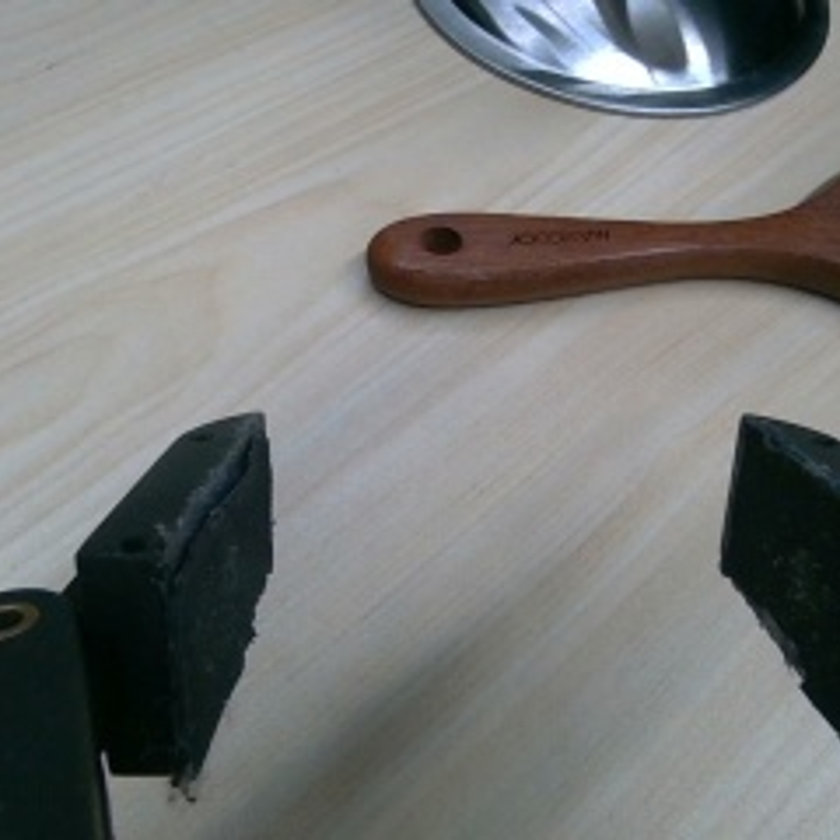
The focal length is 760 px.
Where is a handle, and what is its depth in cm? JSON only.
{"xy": [446, 257], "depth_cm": 17.9}
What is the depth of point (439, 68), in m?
0.231
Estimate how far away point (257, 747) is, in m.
0.137
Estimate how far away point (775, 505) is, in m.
0.090
